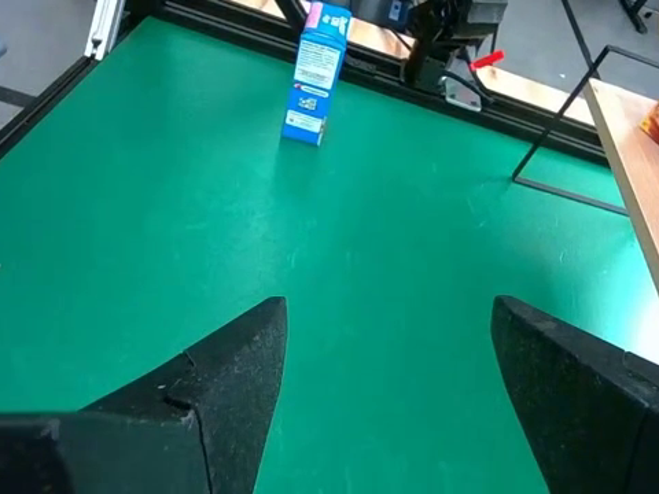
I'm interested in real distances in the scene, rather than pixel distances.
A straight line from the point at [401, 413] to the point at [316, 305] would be 0.109 m long.
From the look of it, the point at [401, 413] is 0.335 m from the camera.
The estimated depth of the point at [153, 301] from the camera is 0.346 m.
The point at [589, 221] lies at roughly 0.530 m from the camera.
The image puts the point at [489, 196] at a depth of 0.512 m.
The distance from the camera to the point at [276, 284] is 0.378 m.
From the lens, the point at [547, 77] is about 2.547 m away.
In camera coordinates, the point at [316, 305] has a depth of 0.375 m.
